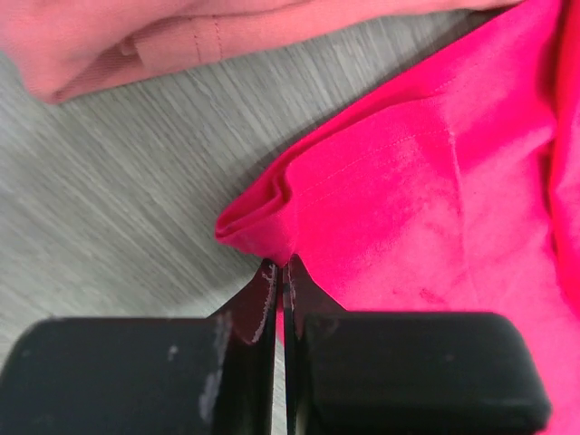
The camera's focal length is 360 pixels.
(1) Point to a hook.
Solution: I can't see the hook here.
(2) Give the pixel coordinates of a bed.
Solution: I can't tell, because I don't see any bed.
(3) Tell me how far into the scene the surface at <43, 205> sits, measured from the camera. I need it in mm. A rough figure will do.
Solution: Depth: 109 millimetres.
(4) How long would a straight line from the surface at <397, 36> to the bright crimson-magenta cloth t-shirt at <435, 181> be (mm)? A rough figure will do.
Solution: It's about 68 millimetres.
